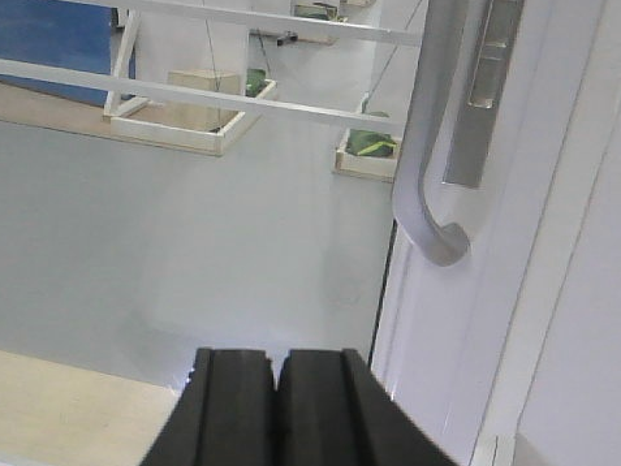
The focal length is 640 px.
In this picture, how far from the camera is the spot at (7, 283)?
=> 662 millimetres
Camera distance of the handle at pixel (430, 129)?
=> 441 millimetres
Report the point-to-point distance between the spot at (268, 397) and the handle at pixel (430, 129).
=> 366 millimetres
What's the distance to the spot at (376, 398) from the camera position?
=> 99 millimetres
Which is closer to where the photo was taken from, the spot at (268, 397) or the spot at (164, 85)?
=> the spot at (268, 397)
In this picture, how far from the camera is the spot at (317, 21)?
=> 469 millimetres
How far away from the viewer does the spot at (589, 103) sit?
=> 466 millimetres
